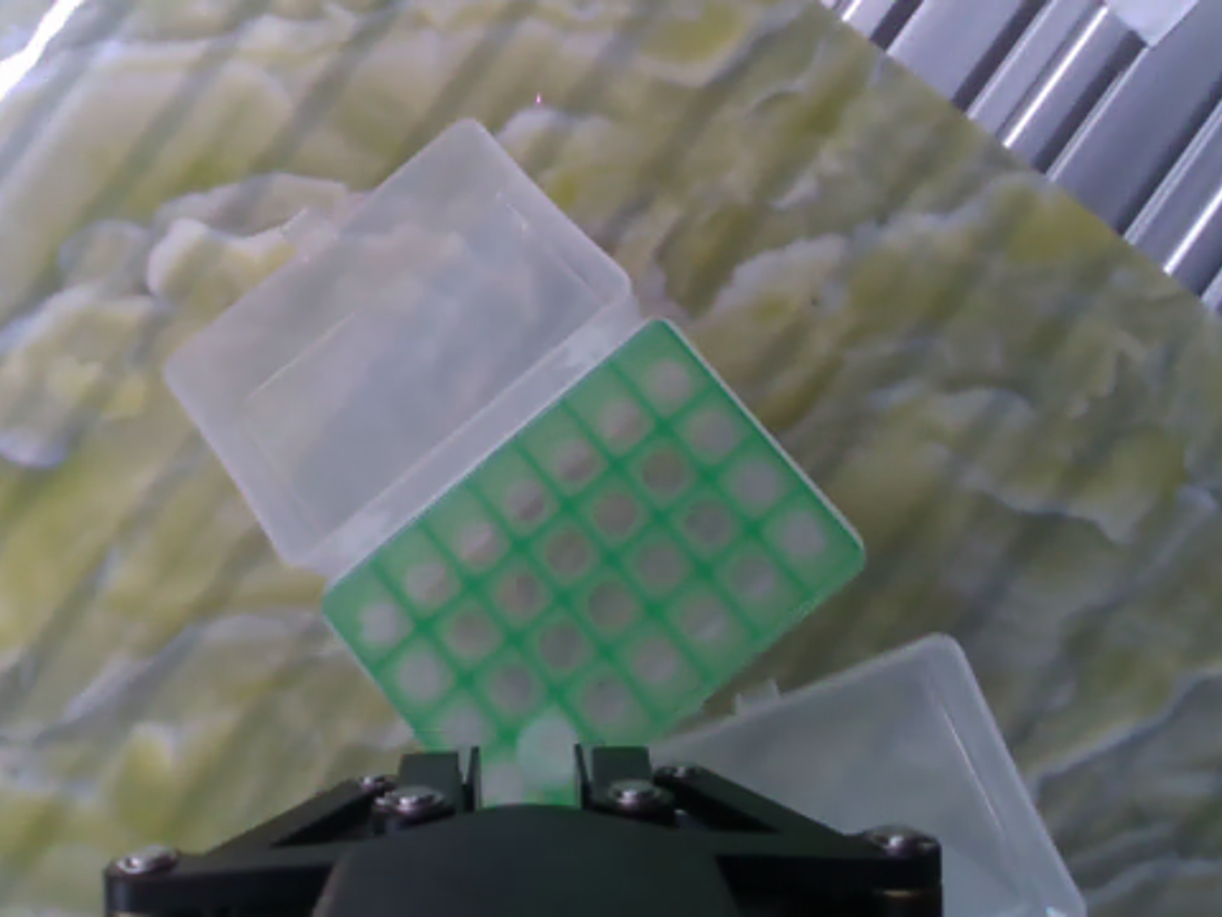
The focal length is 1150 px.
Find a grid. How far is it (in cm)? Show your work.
Pixel: (625, 556)
Edge pixels: (415, 729), (767, 435)
Apparent size = √((767 - 415)² + (729 - 435)²) = 459 px
True size ≈ 12.2 cm
Distance = focal length · true size / apparent size = 1150 · 12.2 / 459 = 30.6 cm
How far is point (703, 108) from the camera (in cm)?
44.0
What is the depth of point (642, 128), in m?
0.439
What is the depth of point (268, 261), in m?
0.435
